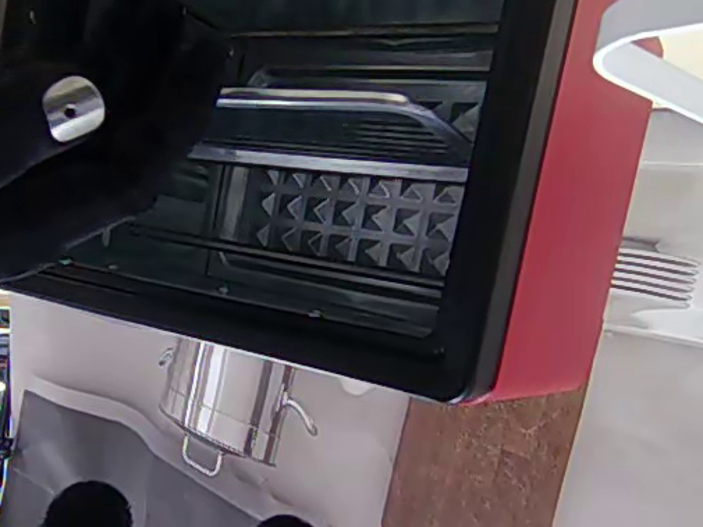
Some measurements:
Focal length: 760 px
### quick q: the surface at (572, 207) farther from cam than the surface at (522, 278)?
yes

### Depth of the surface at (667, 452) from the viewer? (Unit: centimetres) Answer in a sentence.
In camera coordinates, the surface at (667, 452) has a depth of 54.5 centimetres.

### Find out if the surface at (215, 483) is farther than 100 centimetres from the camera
no

